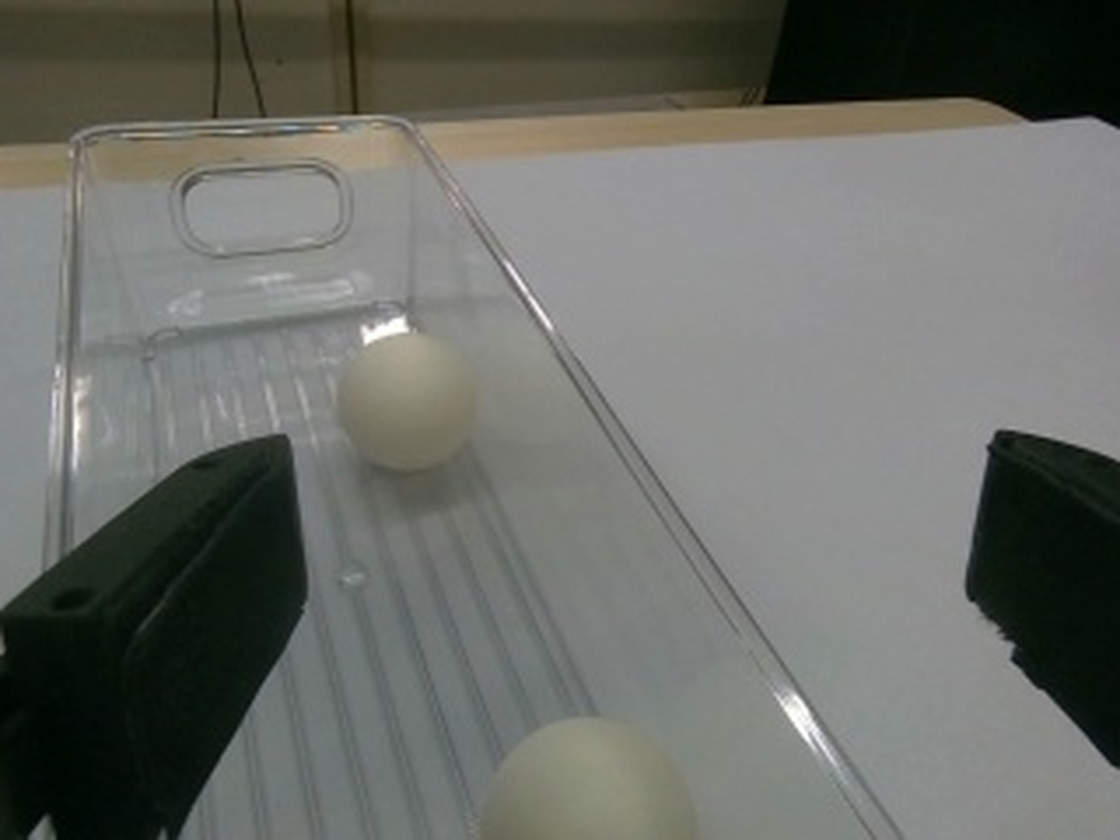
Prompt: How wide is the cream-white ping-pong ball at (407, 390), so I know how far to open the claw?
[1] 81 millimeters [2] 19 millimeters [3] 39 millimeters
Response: 3

